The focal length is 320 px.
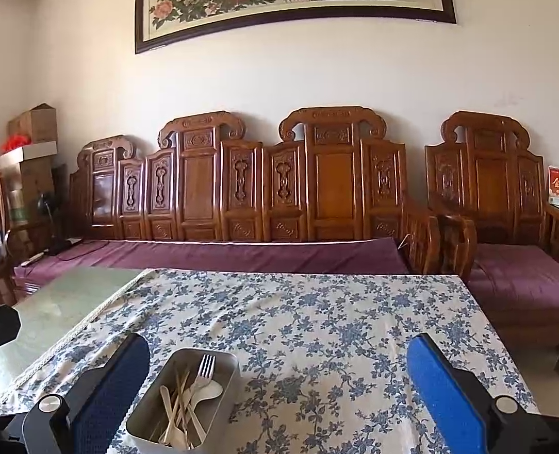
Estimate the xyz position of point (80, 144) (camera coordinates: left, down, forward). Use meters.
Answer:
(1.392, -0.606, 1.871)

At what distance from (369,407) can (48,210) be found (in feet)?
6.68

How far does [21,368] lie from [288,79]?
161.3 centimetres

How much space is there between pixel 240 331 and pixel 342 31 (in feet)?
4.88

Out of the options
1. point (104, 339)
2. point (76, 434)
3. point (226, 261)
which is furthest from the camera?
point (226, 261)

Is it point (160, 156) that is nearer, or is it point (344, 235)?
point (344, 235)

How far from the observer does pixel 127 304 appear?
30.71 inches

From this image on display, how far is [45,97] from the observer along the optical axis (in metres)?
1.84

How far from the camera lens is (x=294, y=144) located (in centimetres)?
154.6

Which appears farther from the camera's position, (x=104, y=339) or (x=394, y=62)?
(x=394, y=62)

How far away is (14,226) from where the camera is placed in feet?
4.93

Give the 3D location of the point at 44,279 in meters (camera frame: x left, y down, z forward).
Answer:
(1.227, 0.251, 1.311)

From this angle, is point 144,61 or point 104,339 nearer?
point 104,339

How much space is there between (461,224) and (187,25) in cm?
170.6

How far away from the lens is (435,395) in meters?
0.09

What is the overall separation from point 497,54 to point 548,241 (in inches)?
39.70

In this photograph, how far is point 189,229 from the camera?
1.69m

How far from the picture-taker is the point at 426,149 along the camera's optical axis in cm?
140.2

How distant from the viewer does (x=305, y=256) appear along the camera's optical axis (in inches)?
52.25

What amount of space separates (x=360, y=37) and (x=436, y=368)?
1.68 metres

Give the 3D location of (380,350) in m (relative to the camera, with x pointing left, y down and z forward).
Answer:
(-0.195, 0.235, 0.556)

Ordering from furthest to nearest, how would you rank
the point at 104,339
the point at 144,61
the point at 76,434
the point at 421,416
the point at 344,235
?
the point at 144,61, the point at 344,235, the point at 104,339, the point at 421,416, the point at 76,434

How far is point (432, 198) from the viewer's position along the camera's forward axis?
139.6 centimetres
